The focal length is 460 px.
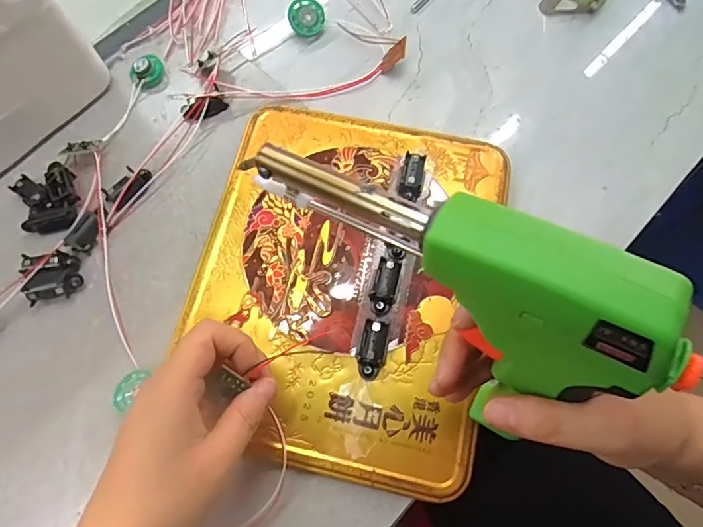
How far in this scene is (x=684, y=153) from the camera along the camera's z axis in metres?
0.341

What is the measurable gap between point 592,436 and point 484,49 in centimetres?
31.2

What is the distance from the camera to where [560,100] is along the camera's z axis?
36.4 centimetres

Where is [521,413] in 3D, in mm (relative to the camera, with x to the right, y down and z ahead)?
(70, 62, 190)

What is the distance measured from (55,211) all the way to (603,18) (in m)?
0.450

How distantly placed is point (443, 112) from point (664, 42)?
7.68 inches

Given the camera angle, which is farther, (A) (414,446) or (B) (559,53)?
(B) (559,53)

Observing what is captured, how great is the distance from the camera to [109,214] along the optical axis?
0.329m

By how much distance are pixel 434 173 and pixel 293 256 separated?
116 millimetres

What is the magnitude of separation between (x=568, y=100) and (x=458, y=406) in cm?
25.5

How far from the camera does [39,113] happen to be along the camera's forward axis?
0.336m

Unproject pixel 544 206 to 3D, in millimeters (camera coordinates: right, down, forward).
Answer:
(141, -41, 340)

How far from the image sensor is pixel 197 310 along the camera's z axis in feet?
0.975

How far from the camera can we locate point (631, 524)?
1.260ft

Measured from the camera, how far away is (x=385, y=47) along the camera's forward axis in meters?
0.374

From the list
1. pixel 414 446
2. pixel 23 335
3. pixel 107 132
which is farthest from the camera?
pixel 107 132

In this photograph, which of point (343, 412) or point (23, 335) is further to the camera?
point (23, 335)

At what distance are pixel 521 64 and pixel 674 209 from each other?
0.780 metres

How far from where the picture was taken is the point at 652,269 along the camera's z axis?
0.143 m

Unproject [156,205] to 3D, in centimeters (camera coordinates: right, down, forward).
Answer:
(-14.2, -4.2, 33.8)

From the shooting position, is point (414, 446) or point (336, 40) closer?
point (414, 446)

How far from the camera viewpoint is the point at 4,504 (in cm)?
27.7

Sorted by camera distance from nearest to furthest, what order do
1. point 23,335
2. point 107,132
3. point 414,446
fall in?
point 414,446 → point 23,335 → point 107,132
